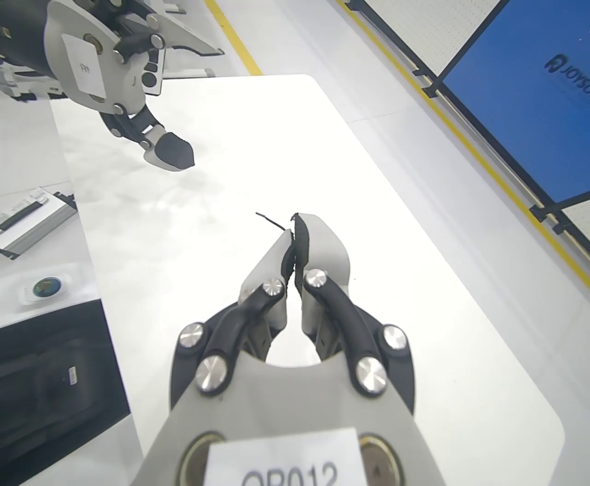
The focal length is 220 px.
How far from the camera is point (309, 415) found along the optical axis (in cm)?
4.9

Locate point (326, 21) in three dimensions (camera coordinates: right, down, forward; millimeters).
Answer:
(272, -2162, 2114)

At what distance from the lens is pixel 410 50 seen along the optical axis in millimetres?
2065

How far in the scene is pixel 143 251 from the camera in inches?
12.21

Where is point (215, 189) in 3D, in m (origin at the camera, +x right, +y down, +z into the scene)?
(-0.154, -0.080, 0.384)

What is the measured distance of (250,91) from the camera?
1.682ft

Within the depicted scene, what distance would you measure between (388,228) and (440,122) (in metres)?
2.034

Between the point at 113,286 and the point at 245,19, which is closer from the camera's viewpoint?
the point at 113,286

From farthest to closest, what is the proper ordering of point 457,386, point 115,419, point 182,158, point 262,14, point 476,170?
1. point 262,14
2. point 476,170
3. point 115,419
4. point 457,386
5. point 182,158

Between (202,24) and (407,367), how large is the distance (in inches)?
98.68

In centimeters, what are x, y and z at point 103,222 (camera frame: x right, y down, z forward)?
(-29.9, -1.6, 31.0)

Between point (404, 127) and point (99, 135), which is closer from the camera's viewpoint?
point (99, 135)

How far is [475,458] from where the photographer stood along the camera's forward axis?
1.039 feet

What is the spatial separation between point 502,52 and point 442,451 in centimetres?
247.9

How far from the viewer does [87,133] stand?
1.173 ft

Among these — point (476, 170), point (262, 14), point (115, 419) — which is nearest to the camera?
point (115, 419)

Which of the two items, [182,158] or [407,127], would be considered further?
[407,127]

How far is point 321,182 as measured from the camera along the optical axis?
0.459m

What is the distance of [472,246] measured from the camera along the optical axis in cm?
143.5

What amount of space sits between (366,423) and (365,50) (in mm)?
2818

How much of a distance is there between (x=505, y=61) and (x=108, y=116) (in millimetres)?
2510

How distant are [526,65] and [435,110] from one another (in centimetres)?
58.0

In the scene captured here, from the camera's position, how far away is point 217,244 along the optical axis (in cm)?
34.6
